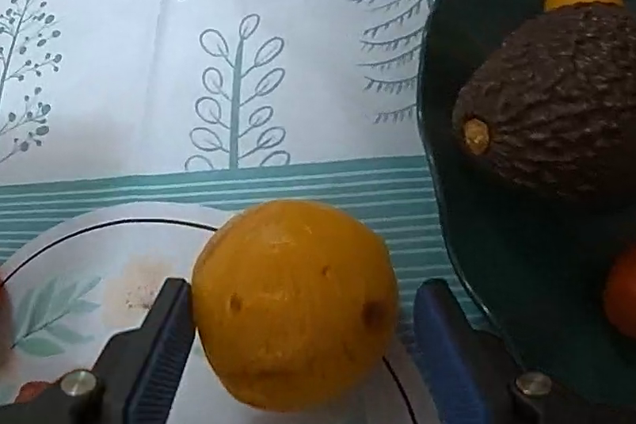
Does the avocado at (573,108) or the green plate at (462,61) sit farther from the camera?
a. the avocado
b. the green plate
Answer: b. the green plate
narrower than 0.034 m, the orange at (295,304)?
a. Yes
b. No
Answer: b. No
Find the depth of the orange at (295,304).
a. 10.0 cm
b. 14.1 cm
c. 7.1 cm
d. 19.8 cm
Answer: a. 10.0 cm
